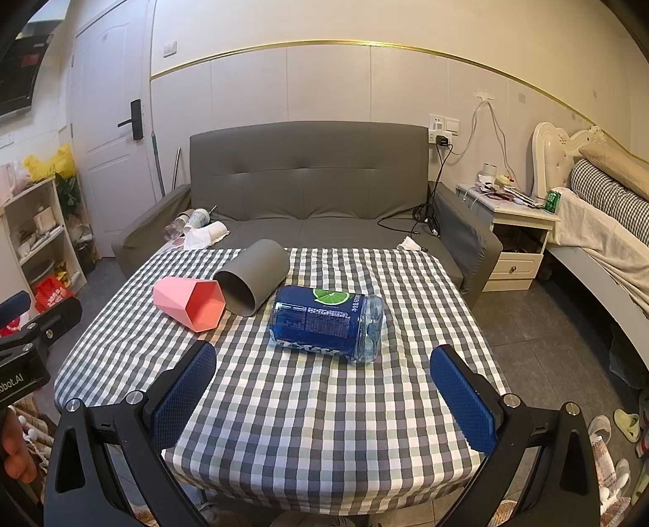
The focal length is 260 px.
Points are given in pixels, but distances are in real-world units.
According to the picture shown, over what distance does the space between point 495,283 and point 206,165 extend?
5.132ft

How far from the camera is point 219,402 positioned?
0.211m

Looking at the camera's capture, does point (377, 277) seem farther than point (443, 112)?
No

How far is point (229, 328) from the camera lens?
0.302 meters

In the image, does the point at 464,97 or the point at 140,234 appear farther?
the point at 464,97

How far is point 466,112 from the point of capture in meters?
1.010

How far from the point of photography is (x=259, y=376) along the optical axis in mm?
242

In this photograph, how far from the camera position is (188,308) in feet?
0.859

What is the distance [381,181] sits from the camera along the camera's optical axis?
110.3 cm

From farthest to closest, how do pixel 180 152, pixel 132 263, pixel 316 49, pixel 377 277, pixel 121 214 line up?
1. pixel 121 214
2. pixel 180 152
3. pixel 316 49
4. pixel 132 263
5. pixel 377 277

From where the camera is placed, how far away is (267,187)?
113.1 cm

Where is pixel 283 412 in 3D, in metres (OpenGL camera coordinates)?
(-0.038, -0.137, -0.206)

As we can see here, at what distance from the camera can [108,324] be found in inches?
11.28

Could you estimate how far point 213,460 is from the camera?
156mm

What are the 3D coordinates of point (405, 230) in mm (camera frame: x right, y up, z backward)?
(337, 139, -1039)

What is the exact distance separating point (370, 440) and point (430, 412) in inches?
2.55

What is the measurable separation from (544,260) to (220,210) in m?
1.817

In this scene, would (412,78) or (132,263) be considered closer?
(132,263)

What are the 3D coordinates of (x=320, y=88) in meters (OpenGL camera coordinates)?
(-0.017, 0.825, -1.008)

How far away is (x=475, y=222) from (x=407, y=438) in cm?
82.5

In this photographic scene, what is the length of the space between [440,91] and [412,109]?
0.193m

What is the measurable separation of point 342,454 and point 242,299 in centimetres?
24.3

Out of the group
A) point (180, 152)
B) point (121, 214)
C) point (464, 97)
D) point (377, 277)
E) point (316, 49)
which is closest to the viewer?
point (377, 277)
